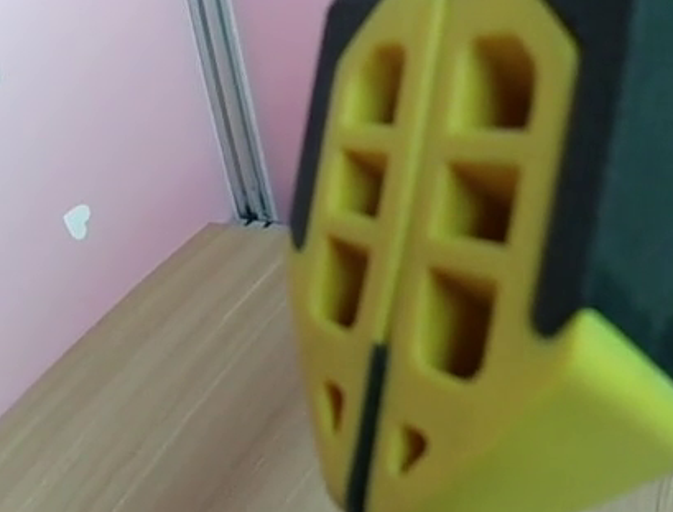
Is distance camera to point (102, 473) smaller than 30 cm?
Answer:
no
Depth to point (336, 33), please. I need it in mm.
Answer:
88 mm
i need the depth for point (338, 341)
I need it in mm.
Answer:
79 mm
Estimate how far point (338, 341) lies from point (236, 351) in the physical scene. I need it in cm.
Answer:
54.3 cm
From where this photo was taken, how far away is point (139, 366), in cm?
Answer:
62.1 cm
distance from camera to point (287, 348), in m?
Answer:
0.599 m
